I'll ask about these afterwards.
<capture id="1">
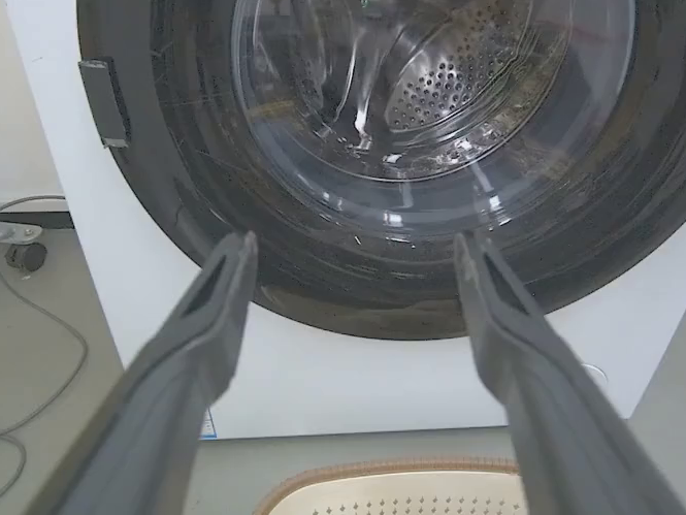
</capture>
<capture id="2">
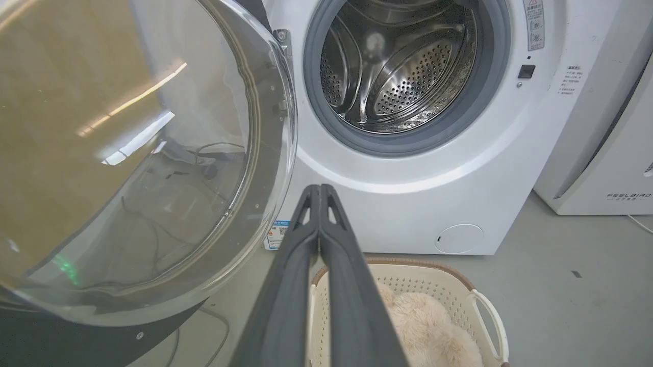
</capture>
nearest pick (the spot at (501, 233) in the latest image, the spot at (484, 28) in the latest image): The spot at (484, 28) in the latest image.
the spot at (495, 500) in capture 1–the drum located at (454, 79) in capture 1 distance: 39 cm.
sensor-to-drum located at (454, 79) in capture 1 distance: 43 cm.
